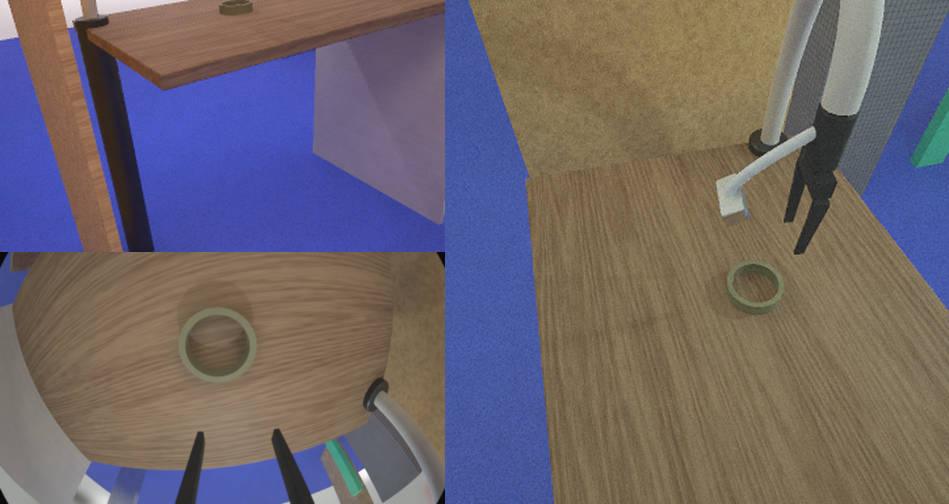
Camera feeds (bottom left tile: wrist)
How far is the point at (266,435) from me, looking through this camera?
Around 0.283 metres
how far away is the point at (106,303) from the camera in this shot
Around 0.162 metres
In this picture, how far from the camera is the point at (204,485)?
Around 2.038 metres
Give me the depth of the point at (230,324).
Around 0.186 metres
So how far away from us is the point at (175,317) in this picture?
Around 0.180 metres
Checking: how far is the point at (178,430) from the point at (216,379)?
Around 0.146 metres
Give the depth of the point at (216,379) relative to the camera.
Around 0.195 metres
